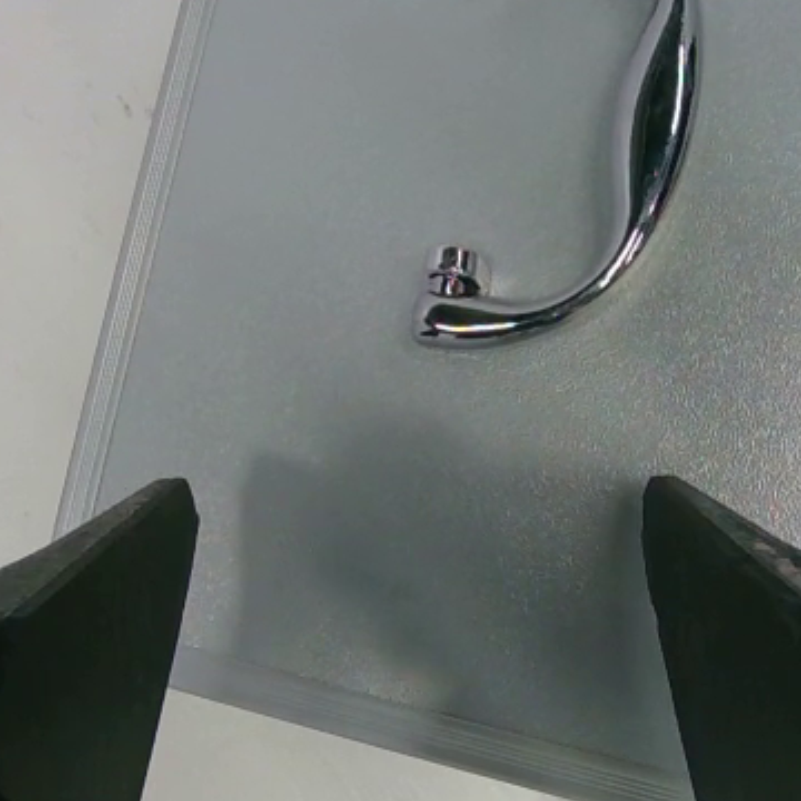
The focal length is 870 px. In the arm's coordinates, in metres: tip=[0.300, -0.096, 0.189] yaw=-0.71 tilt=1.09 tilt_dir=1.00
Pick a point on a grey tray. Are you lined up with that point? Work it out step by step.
Grey tray: pixel (421, 584)
Going straight down, the gripper lands at: (434, 499)
Gap right in the picture ≈ -0.003 m
Gap up in the picture ≈ -0.016 m
Picture right, in the arm's axes = (cos(yaw), sin(yaw)) = (cos(-0.71), sin(-0.71)) = (0.758, -0.652)
Picture up, in the arm's axes = (-sin(yaw), cos(yaw)) = (0.652, 0.758)
Move = gap right × picture right + gap up × picture up = -0.003 × (0.758, -0.652) + (-0.016) × (0.652, 0.758) = (-0.013, -0.010) m
Target = tip + move = (0.300, -0.096) + (-0.013, -0.010) = (0.287, -0.106) m
Distance to move = √((-0.013)² + (-0.010)²) = 0.016 m
Lined up (within 0.02 m)? 0.016 < 0.02, so yes
